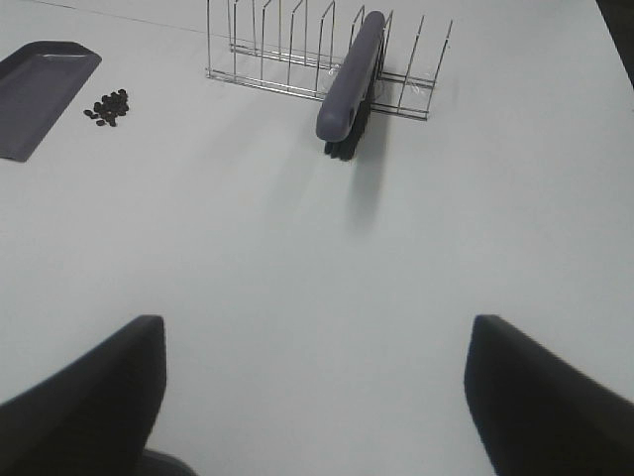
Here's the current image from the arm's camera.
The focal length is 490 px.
The beans at (107, 108) sit 23 inches from the camera.
The image puts the point at (209, 296) at a depth of 17 inches.
Comparing how far the brush at (349, 83) and the point at (611, 450) are from the camera, the farther is the brush at (349, 83).
Of the point at (336, 122) and the point at (286, 124), the one with the larger depth is the point at (286, 124).
Between the point at (176, 203) and the point at (160, 108), the more distant from the lens is the point at (160, 108).
Along the camera's viewing axis, the point at (267, 63) is 27 inches out.
